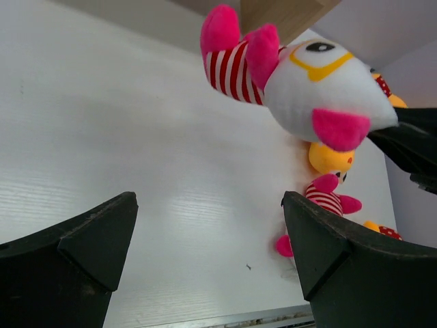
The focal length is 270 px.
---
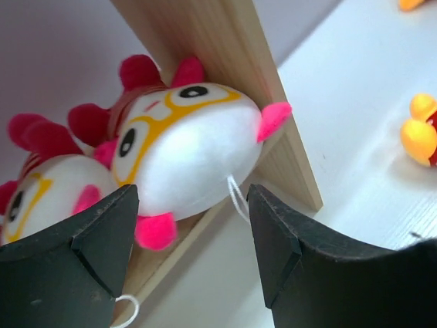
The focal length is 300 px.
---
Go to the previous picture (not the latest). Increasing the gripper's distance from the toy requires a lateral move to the left.
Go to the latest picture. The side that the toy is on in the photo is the right.
